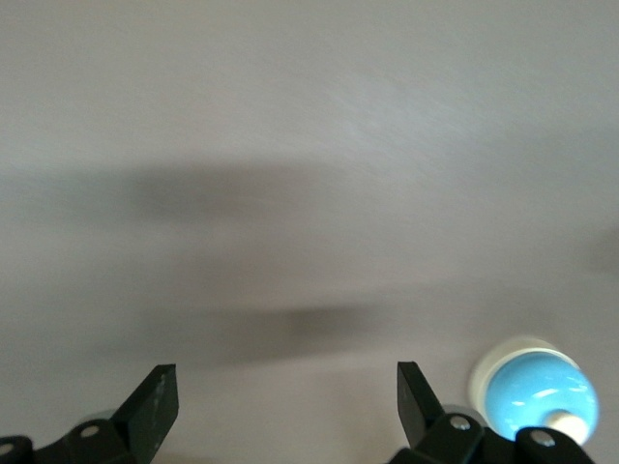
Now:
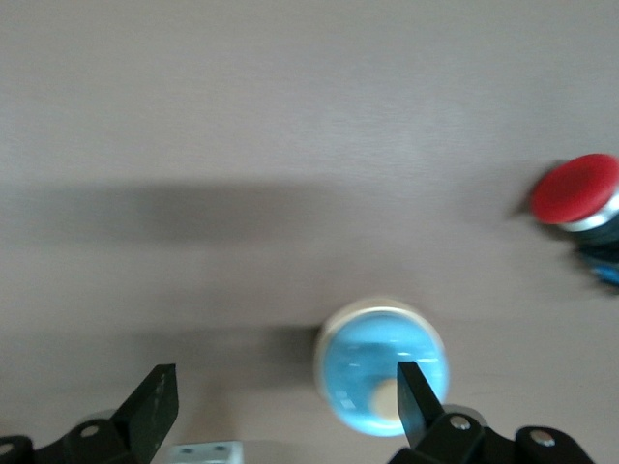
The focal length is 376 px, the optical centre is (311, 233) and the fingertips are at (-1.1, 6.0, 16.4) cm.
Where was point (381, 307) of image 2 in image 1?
[529, 349]
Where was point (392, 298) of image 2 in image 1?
[531, 336]
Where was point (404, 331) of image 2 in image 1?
[558, 370]
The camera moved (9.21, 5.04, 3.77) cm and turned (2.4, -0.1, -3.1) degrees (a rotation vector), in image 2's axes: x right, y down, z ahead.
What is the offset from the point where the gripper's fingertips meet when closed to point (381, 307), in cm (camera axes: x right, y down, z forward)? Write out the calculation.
Match in image 1: (529, 349)
Lens distortion: small
Without the rotation = (529, 349) rotated by (-2.4, 0.1, 3.1) degrees = (526, 379)
Shift in x = 526 − 381 = 145 px
Pixels from centre = 526 − 311 = 215 px
Depth = (focal length × move right − pixels from centre × move ahead) / shift = (376 × 9.21 − 215 × 3.77) / 145 = (3462.96 − 810.55) / 145 = 2652.41 / 145 = 18.3 cm
Right of the camera = (x − centre x) × depth / focal length = (381 − 311) × 18.3 / 376 = 3.4 cm
Down from the camera = (y − centre y) × depth / focal length = (307 − 233) × 18.3 / 376 = 3.6 cm
From the fingertips = (right, down, depth) − fingertips = (3.4, 3.6, 18.3) − (-1.1, 6.0, 16.4) = (4.5, -2.4, 1.9) cm
Between the fingers? no
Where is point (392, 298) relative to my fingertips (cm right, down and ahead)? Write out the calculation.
Match in image 1: (531, 336)
Lens distortion: small
Without the rotation = (531, 336) rotated by (-2.4, 0.1, 3.1) degrees = (528, 365)
Shift in x = 528 − 392 = 136 px
Pixels from centre = 528 − 311 = 217 px
Depth = (focal length × move right − pixels from centre × move ahead) / shift = (376 × 9.21 − 217 × 3.77) / 136 = (3462.96 − 818.09) / 136 = 2644.87 / 136 = 19.4 cm
Right of the camera = (x − centre x) × depth / focal length = (392 − 311) × 19.4 / 376 = 4.2 cm
Down from the camera = (y − centre y) × depth / focal length = (298 − 233) × 19.4 / 376 = 3.4 cm
From the fingertips = (right, down, depth) − fingertips = (4.2, 3.4, 19.4) − (-1.1, 6.0, 16.4) = (5.3, -2.6, 3.0) cm
Between the fingers? no
